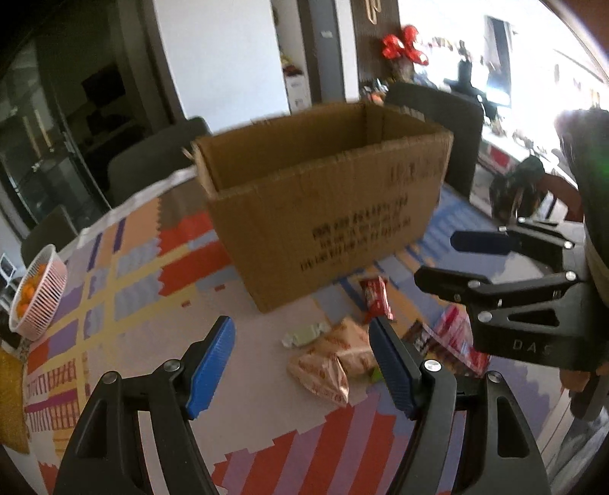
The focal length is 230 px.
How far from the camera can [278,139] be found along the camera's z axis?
25.8 cm

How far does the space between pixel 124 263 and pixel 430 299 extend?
18.97 inches

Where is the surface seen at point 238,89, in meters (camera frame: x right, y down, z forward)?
(-0.352, -0.941, 1.014)

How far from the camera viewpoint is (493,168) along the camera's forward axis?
133.0cm

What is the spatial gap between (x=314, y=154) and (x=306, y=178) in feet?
0.55

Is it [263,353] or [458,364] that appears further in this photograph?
[263,353]

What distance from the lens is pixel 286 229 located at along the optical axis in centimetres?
17.2

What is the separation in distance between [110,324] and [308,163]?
0.38 meters

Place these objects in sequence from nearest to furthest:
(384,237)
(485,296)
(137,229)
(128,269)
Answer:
1. (485,296)
2. (384,237)
3. (128,269)
4. (137,229)

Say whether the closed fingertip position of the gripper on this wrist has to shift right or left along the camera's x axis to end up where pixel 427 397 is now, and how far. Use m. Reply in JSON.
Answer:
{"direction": "right", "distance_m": 0.041}

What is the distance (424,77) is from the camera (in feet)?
7.02

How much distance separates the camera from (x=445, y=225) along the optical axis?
298 millimetres

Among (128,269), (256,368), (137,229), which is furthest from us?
(137,229)

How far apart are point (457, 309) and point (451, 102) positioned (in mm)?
681

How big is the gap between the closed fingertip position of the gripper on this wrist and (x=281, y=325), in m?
0.12

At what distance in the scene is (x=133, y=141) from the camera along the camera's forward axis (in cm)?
215.1

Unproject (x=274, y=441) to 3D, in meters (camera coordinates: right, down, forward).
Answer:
(-0.025, 0.164, 0.162)

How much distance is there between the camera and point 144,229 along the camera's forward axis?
39.4 cm

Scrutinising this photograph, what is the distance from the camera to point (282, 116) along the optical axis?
23.9 cm

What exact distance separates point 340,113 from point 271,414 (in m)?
0.35

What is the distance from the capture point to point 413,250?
27.8 centimetres

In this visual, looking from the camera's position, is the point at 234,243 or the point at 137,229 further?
the point at 137,229

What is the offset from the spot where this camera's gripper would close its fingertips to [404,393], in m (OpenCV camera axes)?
(0.036, 0.012, -0.064)

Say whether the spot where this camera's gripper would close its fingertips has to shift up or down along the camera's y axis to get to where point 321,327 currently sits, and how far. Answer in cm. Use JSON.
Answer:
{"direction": "down", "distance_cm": 3.4}

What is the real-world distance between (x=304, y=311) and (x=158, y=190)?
497 millimetres

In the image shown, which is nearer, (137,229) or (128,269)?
(128,269)

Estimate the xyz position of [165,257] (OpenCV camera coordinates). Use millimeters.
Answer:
(-218, -2, 329)
